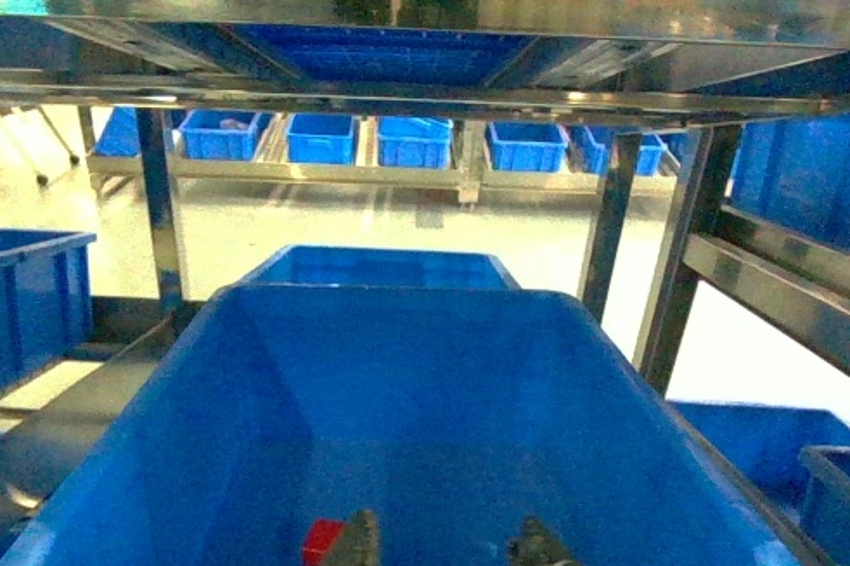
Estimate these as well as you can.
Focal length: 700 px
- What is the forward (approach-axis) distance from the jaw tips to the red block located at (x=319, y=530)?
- 31.2 cm
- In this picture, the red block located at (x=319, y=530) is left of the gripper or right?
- left
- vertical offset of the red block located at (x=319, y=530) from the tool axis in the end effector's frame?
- 27.6 cm down
